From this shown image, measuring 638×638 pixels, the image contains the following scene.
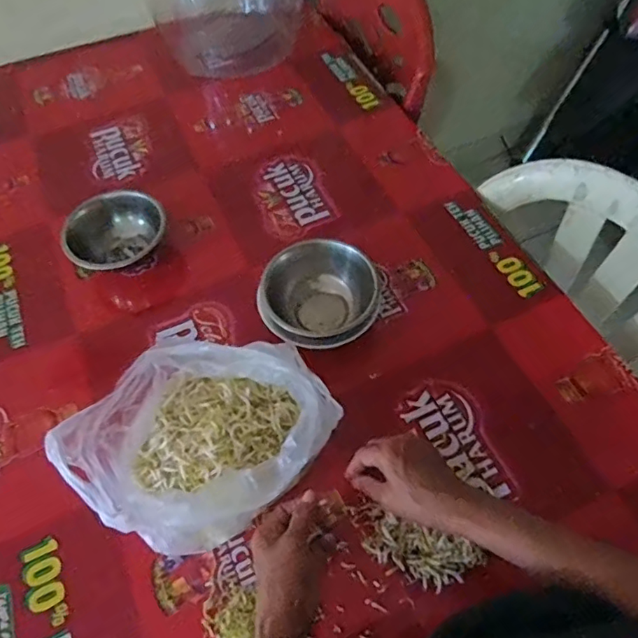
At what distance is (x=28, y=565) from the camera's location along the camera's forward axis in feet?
1.69

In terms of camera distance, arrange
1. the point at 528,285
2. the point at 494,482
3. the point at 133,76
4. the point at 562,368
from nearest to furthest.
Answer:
the point at 494,482, the point at 562,368, the point at 528,285, the point at 133,76

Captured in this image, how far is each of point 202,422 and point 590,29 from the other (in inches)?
67.60

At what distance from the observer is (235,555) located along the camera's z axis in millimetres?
510

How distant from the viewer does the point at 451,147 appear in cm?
205.5

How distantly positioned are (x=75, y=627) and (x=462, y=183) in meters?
0.75

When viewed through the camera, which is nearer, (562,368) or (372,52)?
(562,368)

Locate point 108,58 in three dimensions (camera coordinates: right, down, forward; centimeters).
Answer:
(-42.1, -52.1, 102.8)

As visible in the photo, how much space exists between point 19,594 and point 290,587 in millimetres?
289

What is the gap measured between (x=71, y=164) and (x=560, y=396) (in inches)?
32.22

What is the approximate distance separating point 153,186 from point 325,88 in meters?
0.38

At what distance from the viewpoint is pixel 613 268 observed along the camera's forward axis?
2.264 ft

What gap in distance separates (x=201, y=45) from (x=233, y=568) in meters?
0.94

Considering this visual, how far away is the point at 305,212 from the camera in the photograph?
763 millimetres

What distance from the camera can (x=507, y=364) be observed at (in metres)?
0.63

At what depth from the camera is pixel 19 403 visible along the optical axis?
23.93 inches

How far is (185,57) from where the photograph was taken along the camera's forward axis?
3.318 ft

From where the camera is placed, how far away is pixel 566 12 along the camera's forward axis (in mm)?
1575

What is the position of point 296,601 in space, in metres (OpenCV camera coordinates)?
(-0.017, 0.224, 0.407)

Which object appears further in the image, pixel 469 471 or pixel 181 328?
pixel 181 328

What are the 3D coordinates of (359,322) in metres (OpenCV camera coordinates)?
(0.048, 0.005, 0.604)

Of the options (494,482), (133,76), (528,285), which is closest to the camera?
(494,482)

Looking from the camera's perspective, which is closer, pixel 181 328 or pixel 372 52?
pixel 181 328
